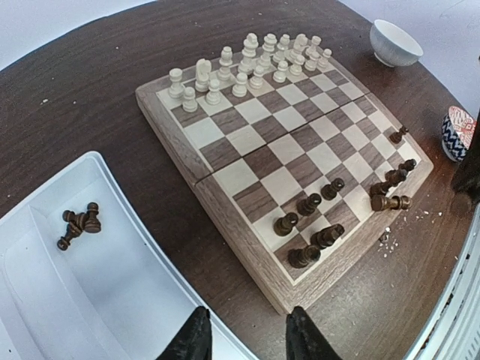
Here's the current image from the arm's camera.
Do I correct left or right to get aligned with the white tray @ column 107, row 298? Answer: Left.
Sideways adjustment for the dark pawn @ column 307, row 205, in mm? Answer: 49mm right.
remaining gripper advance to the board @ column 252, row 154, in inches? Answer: Approximately 6.7in.
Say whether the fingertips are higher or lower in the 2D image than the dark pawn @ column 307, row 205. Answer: Lower.
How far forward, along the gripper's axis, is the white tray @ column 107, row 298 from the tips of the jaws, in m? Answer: Approximately 0.063m.
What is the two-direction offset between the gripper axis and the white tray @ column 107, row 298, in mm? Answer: 123mm left and 77mm down.
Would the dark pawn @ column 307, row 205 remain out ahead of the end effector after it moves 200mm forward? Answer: No.
